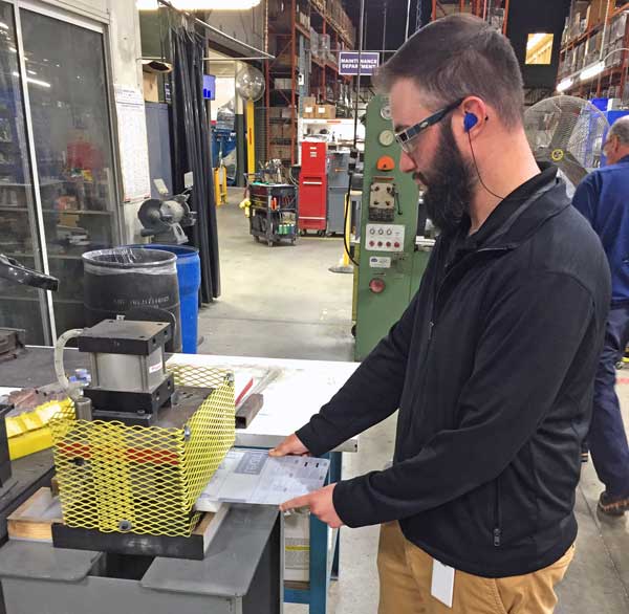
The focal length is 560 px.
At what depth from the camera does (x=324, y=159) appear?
22.8 feet

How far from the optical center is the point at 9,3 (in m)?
2.59

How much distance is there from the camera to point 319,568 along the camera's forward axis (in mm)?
1385

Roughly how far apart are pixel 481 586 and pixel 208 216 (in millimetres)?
4056

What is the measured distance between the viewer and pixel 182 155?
4230mm

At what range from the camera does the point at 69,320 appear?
11.0 feet

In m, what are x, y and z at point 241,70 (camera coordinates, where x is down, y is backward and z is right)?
(-3.74, -8.85, -1.15)

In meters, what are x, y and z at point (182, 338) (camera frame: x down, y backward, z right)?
(0.18, -3.08, -0.72)

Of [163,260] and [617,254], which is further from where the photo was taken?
[163,260]

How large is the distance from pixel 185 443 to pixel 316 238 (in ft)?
22.6

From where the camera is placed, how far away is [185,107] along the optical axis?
13.6 feet

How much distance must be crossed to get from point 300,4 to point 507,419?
11130 millimetres

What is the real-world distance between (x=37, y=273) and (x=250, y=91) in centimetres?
840

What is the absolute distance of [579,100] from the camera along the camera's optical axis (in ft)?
8.89

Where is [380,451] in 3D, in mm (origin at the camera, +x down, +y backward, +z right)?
(678, -2629, 308)

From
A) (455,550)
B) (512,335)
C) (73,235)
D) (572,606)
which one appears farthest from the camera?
(73,235)

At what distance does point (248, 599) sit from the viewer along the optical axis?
1.06m

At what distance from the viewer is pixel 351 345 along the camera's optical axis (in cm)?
396

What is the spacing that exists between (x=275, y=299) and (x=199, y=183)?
1223mm

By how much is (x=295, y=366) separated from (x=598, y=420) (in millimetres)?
1236

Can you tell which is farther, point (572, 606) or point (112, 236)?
point (112, 236)

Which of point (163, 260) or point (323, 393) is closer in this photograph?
point (323, 393)

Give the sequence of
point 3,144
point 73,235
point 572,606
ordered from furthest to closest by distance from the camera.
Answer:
point 73,235, point 3,144, point 572,606
